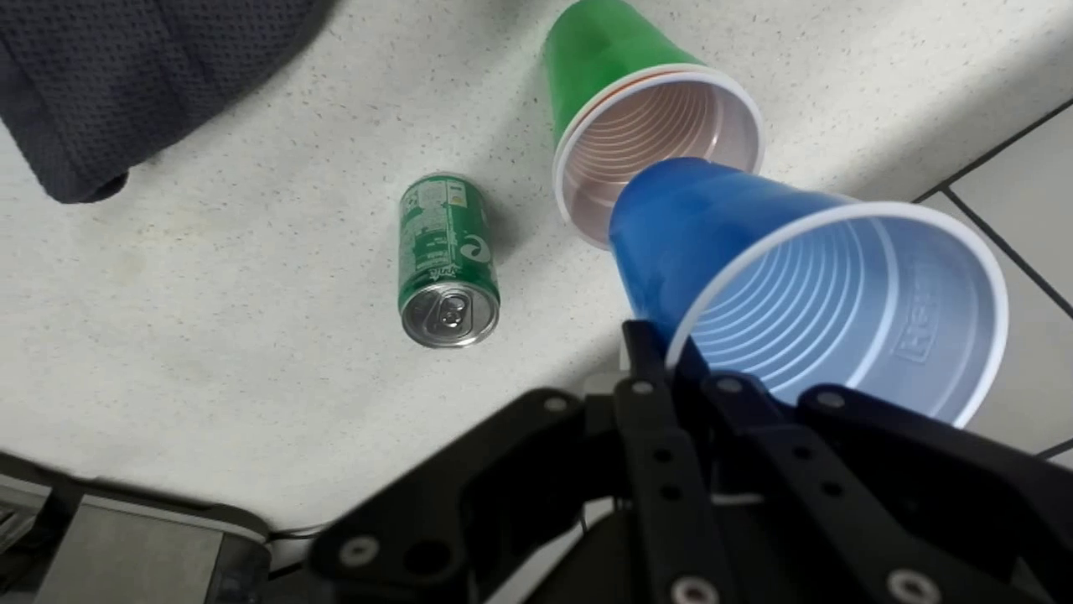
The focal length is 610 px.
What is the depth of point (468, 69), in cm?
34.9
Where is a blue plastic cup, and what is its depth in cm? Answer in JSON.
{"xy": [825, 288], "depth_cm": 20.1}
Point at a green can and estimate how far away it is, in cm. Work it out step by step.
Position in the image: (448, 290)
Endpoints: (399, 260), (492, 260)
Size in pixels = 492 - 399 = 93 px
Physical size ≈ 5.4 cm
Depth = focal length * physical size / size in pixels = 610 * 5.4 / 93 = 35.4 cm
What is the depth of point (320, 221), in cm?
41.2
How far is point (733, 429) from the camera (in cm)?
11.2
